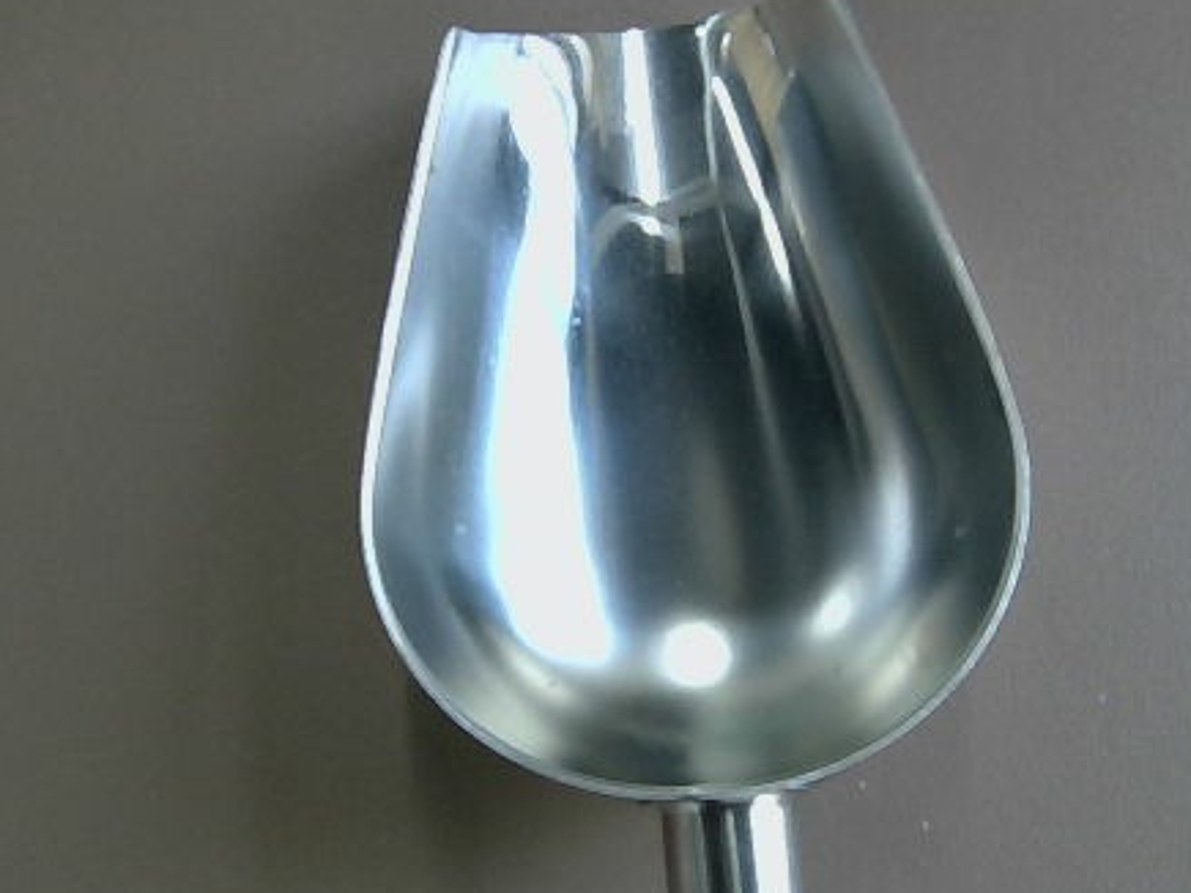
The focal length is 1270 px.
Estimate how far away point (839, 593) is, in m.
0.195
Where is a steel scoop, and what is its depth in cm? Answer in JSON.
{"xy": [694, 464], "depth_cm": 20.4}
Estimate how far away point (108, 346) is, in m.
0.239
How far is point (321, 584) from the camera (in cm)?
22.8
